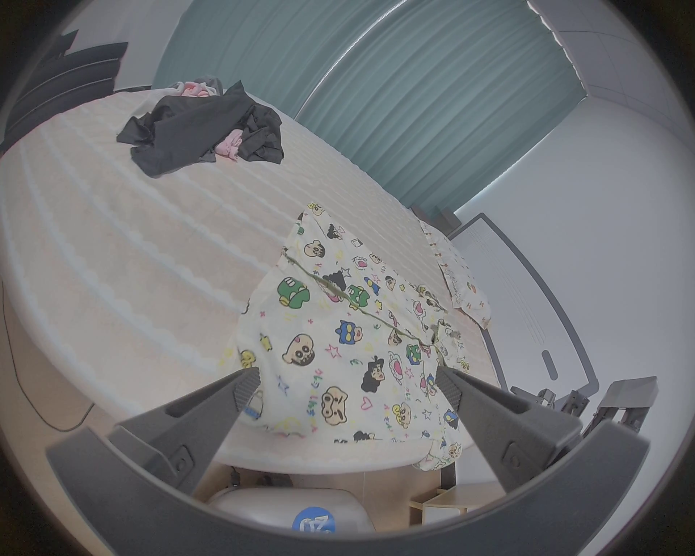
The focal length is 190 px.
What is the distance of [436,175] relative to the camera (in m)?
1.478

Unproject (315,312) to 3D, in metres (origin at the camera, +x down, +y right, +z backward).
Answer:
(0.052, -0.047, -0.276)

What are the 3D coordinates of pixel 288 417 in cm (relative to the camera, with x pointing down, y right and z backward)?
(15.3, -6.3, -17.3)

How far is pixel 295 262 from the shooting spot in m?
0.308

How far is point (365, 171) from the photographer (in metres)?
1.487

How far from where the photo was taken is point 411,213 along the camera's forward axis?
1.349m

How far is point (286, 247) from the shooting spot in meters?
0.318

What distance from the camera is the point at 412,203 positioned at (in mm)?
1705

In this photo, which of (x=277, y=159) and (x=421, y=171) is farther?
(x=421, y=171)

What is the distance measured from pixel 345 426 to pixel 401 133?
176.0cm

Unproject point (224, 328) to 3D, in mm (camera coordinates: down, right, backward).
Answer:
(57, -137, -186)

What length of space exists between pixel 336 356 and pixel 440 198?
189.4 centimetres

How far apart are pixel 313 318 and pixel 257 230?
17.8 centimetres

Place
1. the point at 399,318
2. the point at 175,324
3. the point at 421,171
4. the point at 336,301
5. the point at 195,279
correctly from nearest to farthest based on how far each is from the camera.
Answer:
the point at 175,324, the point at 195,279, the point at 336,301, the point at 399,318, the point at 421,171

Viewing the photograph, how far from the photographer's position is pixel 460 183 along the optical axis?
149.9 cm

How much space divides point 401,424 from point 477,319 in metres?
0.887

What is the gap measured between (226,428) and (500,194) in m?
2.038

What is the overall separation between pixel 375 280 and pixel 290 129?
3.042 ft

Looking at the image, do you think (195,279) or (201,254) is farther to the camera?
(201,254)

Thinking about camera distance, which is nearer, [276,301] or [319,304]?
[276,301]

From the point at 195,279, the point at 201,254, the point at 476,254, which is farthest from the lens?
the point at 476,254

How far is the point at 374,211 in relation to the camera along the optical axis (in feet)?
2.567

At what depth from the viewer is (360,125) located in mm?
1215
